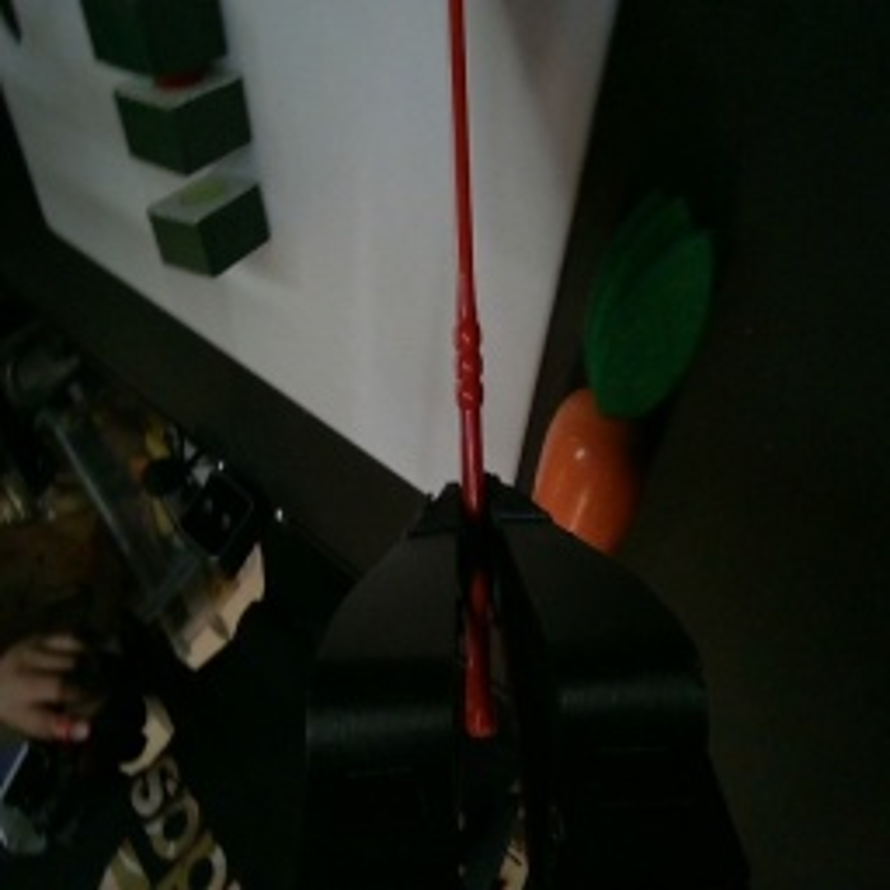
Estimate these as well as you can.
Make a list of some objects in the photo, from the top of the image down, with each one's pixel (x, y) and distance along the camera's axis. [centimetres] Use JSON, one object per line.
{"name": "green block", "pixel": [185, 130], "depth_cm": 21.0}
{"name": "green block", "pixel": [210, 224], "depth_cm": 23.0}
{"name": "white board", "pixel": [349, 304], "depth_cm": 25.0}

